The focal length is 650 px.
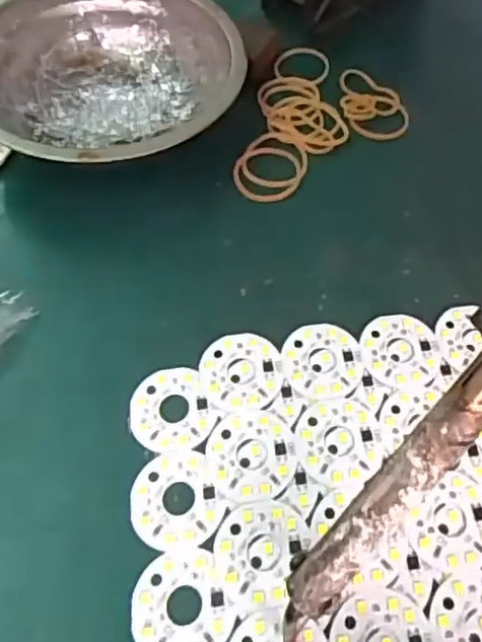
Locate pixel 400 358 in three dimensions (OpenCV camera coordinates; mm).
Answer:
(62, 14, 253)

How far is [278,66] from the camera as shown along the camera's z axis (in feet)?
1.125

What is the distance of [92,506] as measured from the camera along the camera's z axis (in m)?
0.231

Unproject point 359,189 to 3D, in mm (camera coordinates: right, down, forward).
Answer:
(56, -62, 296)

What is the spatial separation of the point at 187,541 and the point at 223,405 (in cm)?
4.5

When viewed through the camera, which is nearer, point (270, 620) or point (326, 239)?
point (270, 620)

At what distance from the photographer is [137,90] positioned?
0.325 meters

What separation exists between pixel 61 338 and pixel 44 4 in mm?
174

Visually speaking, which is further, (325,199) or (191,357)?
(325,199)

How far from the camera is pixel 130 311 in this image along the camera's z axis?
0.269m

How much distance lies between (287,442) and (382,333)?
0.188 ft

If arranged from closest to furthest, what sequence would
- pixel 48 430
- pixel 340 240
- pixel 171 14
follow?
pixel 48 430
pixel 340 240
pixel 171 14

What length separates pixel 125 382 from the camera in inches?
9.92

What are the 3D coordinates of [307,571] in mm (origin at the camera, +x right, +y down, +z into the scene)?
(18, 64, 183)

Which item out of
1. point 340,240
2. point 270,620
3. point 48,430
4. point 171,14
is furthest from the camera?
point 171,14

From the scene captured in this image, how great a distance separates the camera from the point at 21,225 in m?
0.289

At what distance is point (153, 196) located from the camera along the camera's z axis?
29.9 cm

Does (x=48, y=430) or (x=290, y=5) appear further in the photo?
(x=290, y=5)

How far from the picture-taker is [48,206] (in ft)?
0.979

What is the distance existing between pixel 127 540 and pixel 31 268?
117 mm

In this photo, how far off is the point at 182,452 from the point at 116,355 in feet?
0.151

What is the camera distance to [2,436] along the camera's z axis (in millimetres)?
243

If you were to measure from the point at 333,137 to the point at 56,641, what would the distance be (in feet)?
0.749
